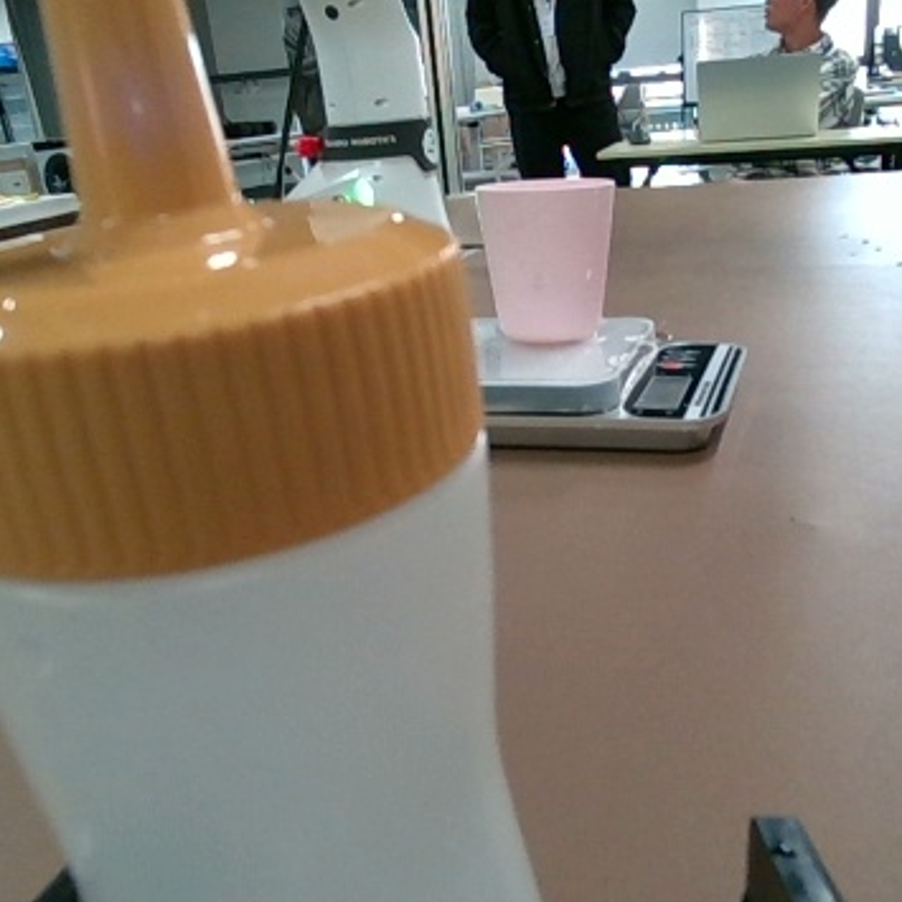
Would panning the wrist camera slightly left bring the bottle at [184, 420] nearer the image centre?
yes

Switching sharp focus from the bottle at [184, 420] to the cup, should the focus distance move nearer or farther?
farther

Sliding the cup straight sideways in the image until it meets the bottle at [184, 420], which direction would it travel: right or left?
left

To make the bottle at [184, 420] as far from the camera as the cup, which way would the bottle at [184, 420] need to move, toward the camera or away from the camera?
away from the camera

